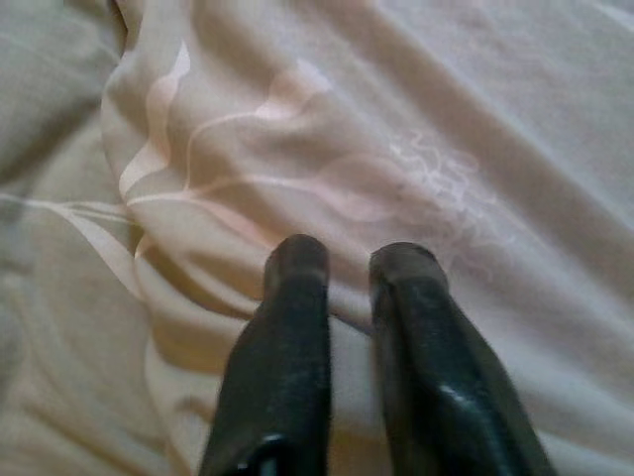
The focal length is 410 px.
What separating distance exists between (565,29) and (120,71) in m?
0.187

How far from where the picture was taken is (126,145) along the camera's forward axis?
16.8cm

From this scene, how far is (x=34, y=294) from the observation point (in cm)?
17.1

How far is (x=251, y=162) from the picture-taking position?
0.412ft

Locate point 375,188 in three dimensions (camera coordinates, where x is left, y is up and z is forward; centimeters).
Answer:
(-1.7, 1.4, 12.1)

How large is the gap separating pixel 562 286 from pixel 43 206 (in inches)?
8.33

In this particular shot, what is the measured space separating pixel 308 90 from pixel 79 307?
0.138m

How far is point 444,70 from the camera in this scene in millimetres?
135

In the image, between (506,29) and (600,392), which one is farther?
(506,29)

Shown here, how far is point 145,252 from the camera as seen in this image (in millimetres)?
159

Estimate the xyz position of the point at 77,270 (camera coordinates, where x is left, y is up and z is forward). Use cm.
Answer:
(10.9, -1.5, 17.8)

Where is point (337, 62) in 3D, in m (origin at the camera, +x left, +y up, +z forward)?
(-0.006, 0.056, 0.129)

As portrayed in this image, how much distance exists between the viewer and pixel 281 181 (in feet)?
0.406

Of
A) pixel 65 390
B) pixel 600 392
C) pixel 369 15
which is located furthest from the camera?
pixel 65 390

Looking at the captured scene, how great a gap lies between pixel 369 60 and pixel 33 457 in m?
0.205

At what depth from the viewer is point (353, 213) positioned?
0.400 ft

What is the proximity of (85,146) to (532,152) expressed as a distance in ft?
0.637

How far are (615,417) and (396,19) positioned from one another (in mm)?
140

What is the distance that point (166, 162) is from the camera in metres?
0.143

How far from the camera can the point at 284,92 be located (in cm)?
12.6

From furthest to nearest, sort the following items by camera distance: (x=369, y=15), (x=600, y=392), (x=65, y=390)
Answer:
(x=65, y=390) > (x=369, y=15) > (x=600, y=392)

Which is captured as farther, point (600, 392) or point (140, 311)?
point (140, 311)

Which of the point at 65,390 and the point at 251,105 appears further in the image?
the point at 65,390
